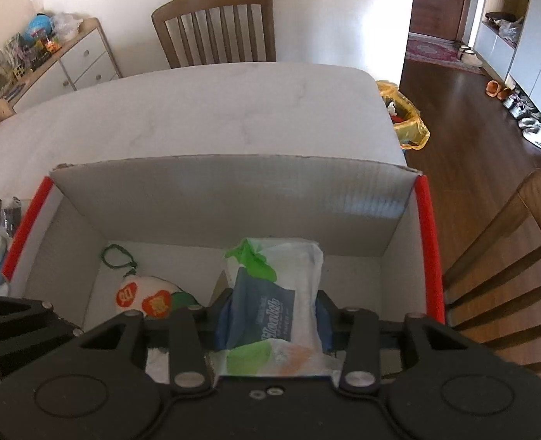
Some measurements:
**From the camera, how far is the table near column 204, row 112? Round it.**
approx. 37 centimetres

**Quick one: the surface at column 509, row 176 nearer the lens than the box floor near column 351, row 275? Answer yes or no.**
no

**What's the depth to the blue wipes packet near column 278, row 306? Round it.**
approx. 13 centimetres

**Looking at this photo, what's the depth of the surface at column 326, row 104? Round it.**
approx. 35 centimetres

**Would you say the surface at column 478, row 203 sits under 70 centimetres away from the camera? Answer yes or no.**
no

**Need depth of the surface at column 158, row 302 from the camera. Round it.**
approx. 19 centimetres

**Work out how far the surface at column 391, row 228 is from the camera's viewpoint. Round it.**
approx. 19 centimetres

